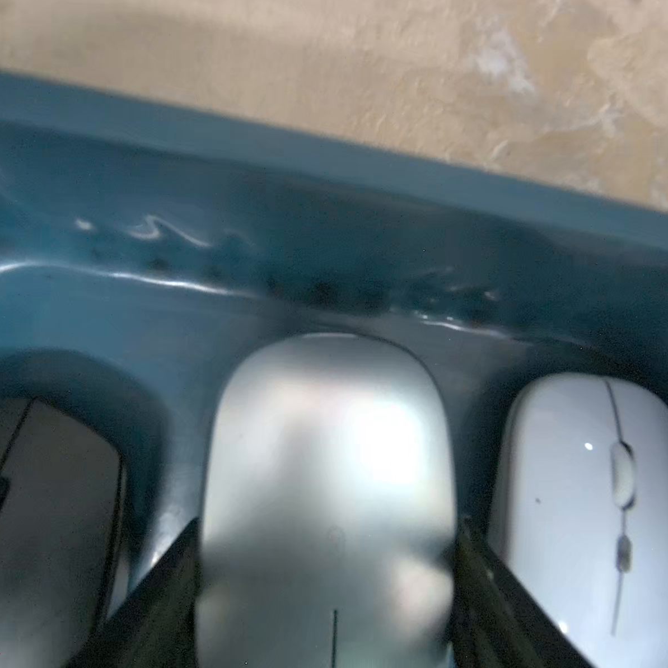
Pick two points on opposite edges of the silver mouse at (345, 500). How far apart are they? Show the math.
Real span ≈ 5.6 cm
Endpoints: (204, 500), (456, 500)
Span in the image = 456 - 204 = 252 px
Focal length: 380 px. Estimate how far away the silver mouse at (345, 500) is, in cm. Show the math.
Depth = focal length × real span / span in the image = 380 × 5.6 / 252 = 8.4 cm
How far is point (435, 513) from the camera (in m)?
0.085
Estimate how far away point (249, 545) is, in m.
0.080
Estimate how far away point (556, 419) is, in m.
0.103
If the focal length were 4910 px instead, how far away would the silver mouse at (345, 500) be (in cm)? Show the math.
Depth = focal length × real span / span in the image = 4910 × 5.6 / 252 = 109.1 cm
